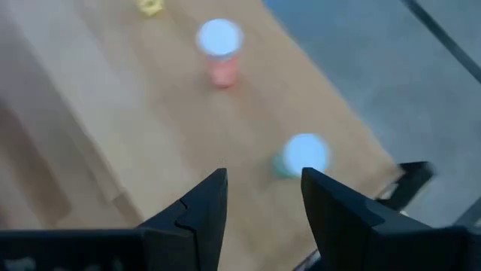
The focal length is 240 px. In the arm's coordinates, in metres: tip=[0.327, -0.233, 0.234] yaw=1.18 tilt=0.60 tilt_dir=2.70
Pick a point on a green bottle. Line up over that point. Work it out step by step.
Green bottle: at (301, 156)
Going straight down, the gripper lands at: (254, 185)
Offset right in the image ~ 0.024 m
Offset up in the image ~ 0.014 m
Image right, in the arm's axes = (cos(yaw), sin(yaw)) = (cos(1.18), sin(1.18)) = (0.381, 0.925)
Image up, in the arm's axes = (-sin(yaw), cos(yaw)) = (-0.925, 0.381)
Move = offset right * image right + offset up * image up = 0.024 * (0.381, 0.925) + 0.014 * (-0.925, 0.381) = (-0.004, 0.028) m
Target = tip + move = (0.327, -0.233) + (-0.004, 0.028) = (0.323, -0.205) m
Distance to move = sqrt((-0.004)**2 + 0.028**2) = 0.028 m
Lined up before the move (within 0.02 m)? 0.028 >= 0.02, so no
